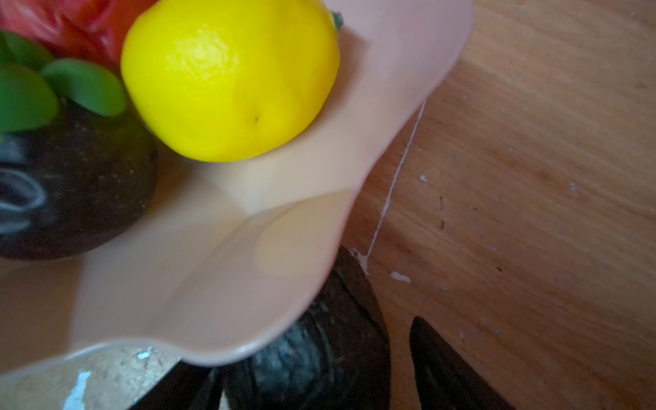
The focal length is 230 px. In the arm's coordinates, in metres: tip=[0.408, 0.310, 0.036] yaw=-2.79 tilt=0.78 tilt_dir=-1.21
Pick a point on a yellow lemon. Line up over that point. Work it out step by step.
Yellow lemon: pixel (227, 78)
Spot straight below the gripper: (322, 323)
Error right in the picture ≈ -0.030 m
Error up in the picture ≈ 0.074 m
Picture right, in the arm's axes = (cos(yaw), sin(yaw)) = (cos(-2.79), sin(-2.79)) = (-0.939, -0.344)
Picture up, in the arm's axes = (-sin(yaw), cos(yaw)) = (0.344, -0.939)
Move = error right × picture right + error up × picture up = -0.030 × (-0.939, -0.344) + 0.074 × (0.344, -0.939) = (0.054, -0.059) m
Target = tip + move = (0.408, 0.310) + (0.054, -0.059) = (0.462, 0.251) m
Distance to move = √(0.054² + (-0.059)²) = 0.080 m
Already lined up (within 0.02 m)? 0.080 ≥ 0.02, so no
